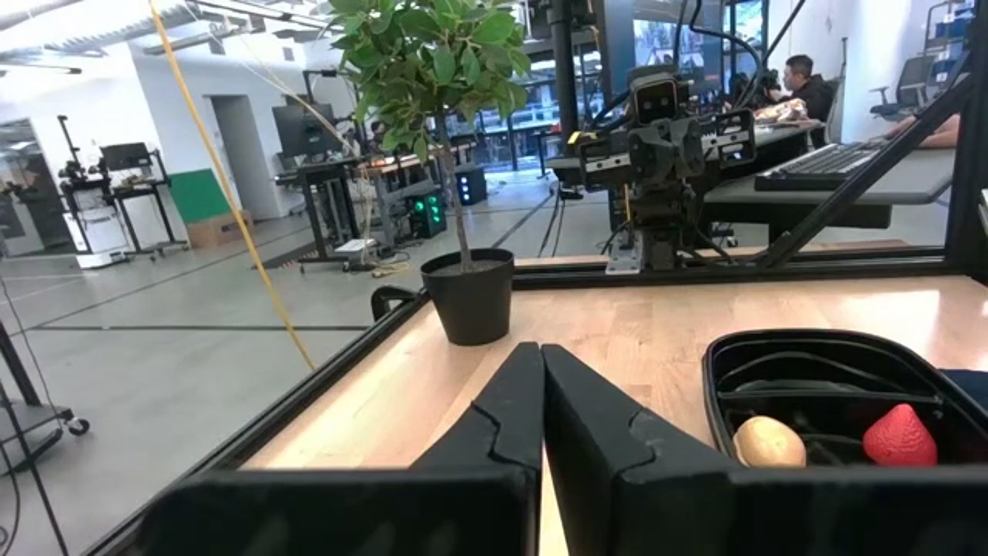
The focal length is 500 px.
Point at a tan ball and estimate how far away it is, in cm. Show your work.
Pixel: (769, 447)
Endpoints: (734, 441), (801, 441)
Size in pixels = 801 - 734 = 67 px
Physical size: about 4.2 cm
Distance from the camera = focal length * physical size / size in pixels = 500 * 4.2 / 67 = 31.3 cm
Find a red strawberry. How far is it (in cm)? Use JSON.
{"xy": [900, 445], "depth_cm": 31.5}
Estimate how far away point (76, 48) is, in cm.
557.0
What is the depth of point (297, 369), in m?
2.686
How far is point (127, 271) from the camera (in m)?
5.673
